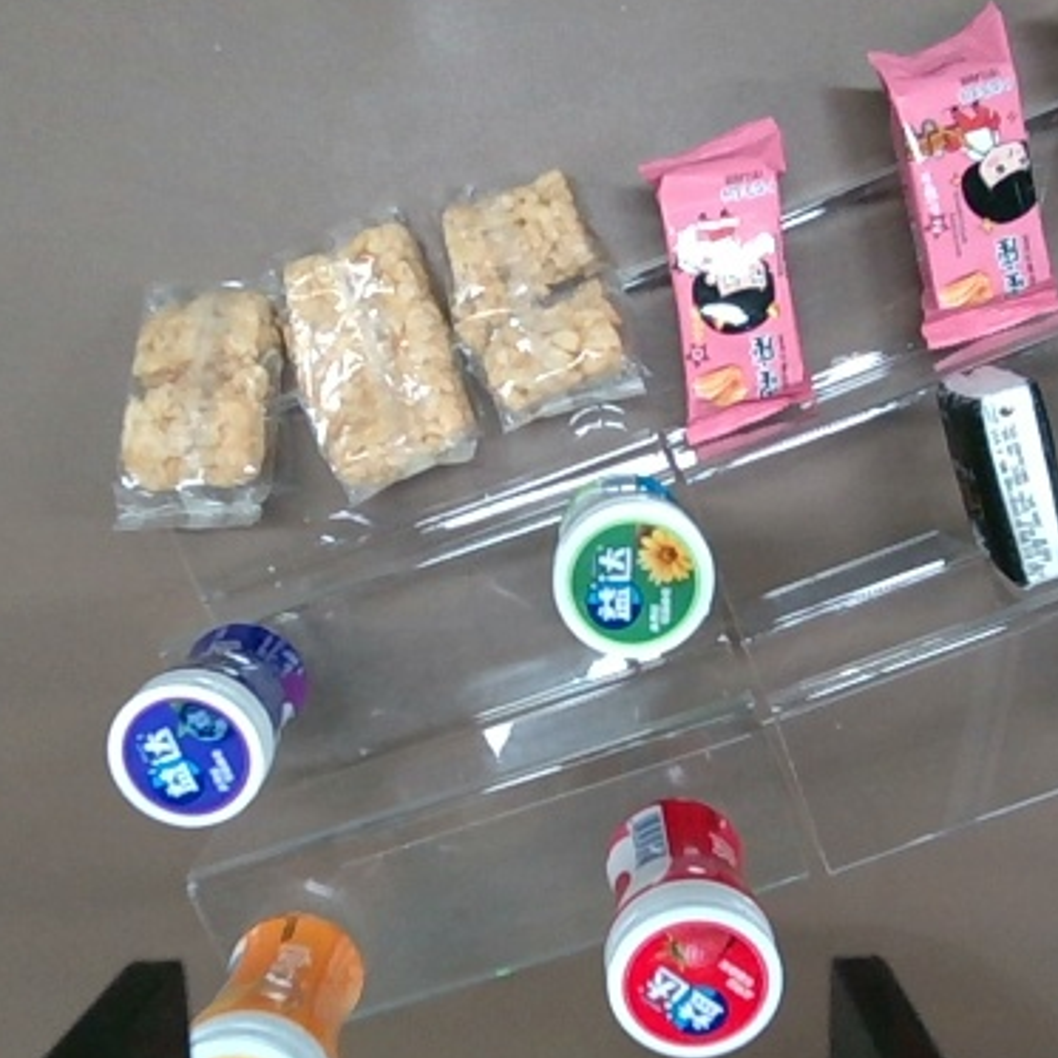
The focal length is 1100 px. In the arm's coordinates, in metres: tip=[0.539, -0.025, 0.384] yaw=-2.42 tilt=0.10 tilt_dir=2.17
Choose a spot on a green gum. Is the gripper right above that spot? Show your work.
Green gum: pixel (633, 568)
Where the gripper would land: (569, 600)
Error right in the image ≈ 0.022 m
Error up in the image ≈ 0.010 m
Image right, in the arm's axes = (cos(yaw), sin(yaw)) = (cos(-2.42), sin(-2.42)) = (-0.751, -0.661)
Image up, in the arm's axes = (-sin(yaw), cos(yaw)) = (0.661, -0.751)
Move = error right · image right + error up · image up = 0.022 · (-0.751, -0.661) + 0.010 · (0.661, -0.751) = (-0.010, -0.022) m
Target = tip + move = (0.539, -0.025) + (-0.010, -0.022) = (0.529, -0.047) m
Distance to move = √((-0.010)² + (-0.022)²) = 0.024 m
Lined up (within 0.02 m)? 0.024 ≥ 0.02, so no
